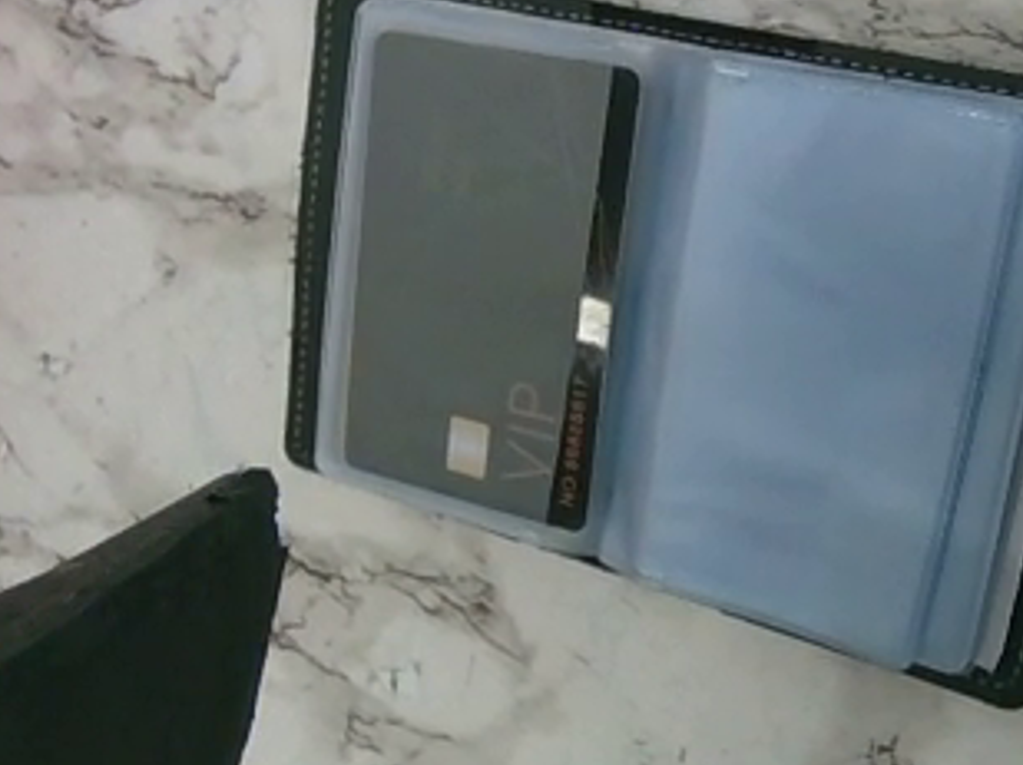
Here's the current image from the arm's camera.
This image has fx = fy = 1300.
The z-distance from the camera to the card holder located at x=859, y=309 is 21.5 centimetres.
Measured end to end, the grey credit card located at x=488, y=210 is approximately 8.5 centimetres.
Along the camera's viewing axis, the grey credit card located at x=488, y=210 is 23.8 centimetres out.
